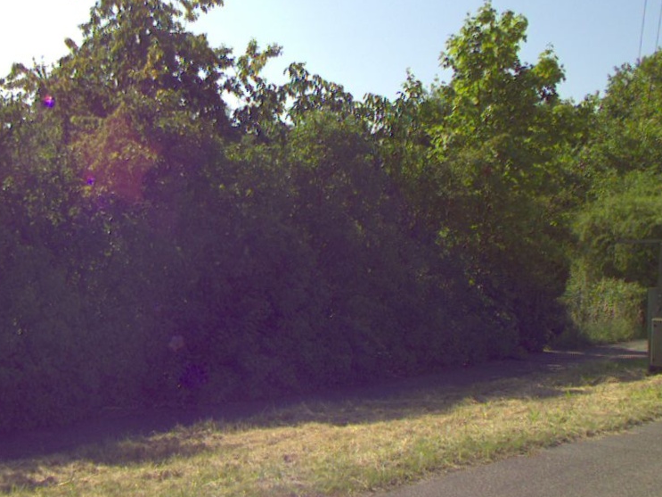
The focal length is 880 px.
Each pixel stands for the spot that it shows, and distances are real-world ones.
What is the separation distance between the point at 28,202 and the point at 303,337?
4.74 m

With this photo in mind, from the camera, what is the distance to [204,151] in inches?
503

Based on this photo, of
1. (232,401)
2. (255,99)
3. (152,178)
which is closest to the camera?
(232,401)

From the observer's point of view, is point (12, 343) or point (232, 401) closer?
point (12, 343)

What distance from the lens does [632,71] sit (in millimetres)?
73014

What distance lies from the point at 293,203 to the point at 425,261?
287cm

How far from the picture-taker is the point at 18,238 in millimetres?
10029

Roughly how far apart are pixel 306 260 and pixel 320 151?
1875 millimetres

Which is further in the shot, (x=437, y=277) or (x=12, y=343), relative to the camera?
(x=437, y=277)

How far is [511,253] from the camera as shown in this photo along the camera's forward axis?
68.5ft

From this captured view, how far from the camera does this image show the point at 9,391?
9195mm

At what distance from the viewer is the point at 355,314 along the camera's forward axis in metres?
15.5

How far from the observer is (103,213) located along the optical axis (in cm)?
1203

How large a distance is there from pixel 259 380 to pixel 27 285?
13.5 feet

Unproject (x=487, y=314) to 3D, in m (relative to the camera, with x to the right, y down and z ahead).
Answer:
(3.22, 1.37, 20.17)

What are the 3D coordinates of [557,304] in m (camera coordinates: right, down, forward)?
(5.47, 1.37, 23.96)

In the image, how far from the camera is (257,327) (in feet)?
43.6

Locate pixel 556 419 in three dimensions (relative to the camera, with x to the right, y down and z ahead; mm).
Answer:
(2071, 1567, 9088)

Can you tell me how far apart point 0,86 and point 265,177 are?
13.8 ft

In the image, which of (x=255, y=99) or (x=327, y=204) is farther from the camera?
(x=255, y=99)

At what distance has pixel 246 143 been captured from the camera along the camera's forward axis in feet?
50.4

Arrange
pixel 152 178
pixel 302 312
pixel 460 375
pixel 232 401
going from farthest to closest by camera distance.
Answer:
1. pixel 460 375
2. pixel 302 312
3. pixel 152 178
4. pixel 232 401

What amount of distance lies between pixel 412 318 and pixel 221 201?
5242 mm
